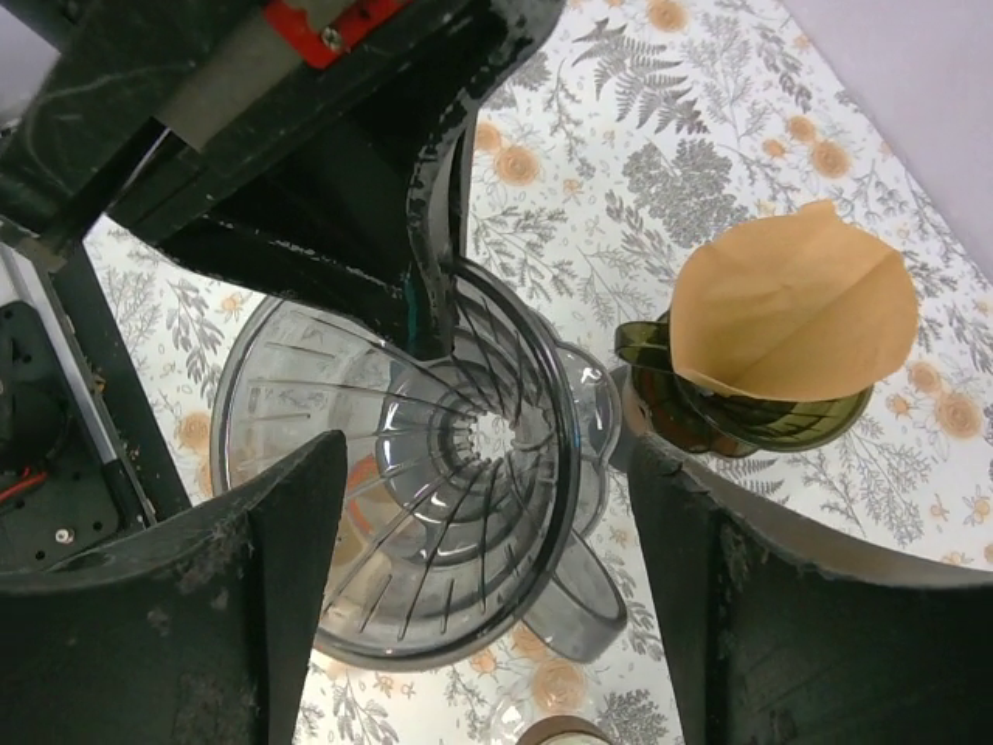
Counting only the direction the gripper points, the brown paper coffee filter near <792, 303> is ahead of the jaw tips by 5.7 in.
To line up with the brown paper coffee filter near <792, 303>, the gripper must shift right.
